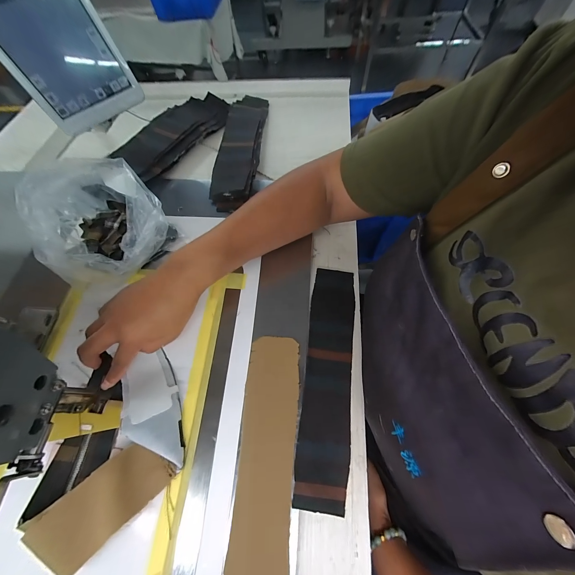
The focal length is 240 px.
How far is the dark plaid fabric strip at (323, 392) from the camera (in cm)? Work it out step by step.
Edge pixels: (330, 270), (319, 512)
True size ≈ 29.7 cm
Size in pixels = √((330 - 319)² + (512 - 270)²) = 242 px
Distance = focal length × true size / size in pixels = 240 × 29.7 / 242 = 29.5 cm
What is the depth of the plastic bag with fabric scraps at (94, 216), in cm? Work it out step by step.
Edge pixels: (23, 222), (169, 222)
True size ≈ 20.5 cm
Size in pixels = 169 - 23 = 146 px
Distance = focal length × true size / size in pixels = 240 × 20.5 / 146 = 33.7 cm
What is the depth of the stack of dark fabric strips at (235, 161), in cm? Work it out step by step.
Edge pixels: (253, 97), (224, 212)
True size ≈ 23.1 cm
Size in pixels = √((253 - 224)² + (212 - 97)²) = 119 px
Distance = focal length × true size / size in pixels = 240 × 23.1 / 119 = 46.6 cm
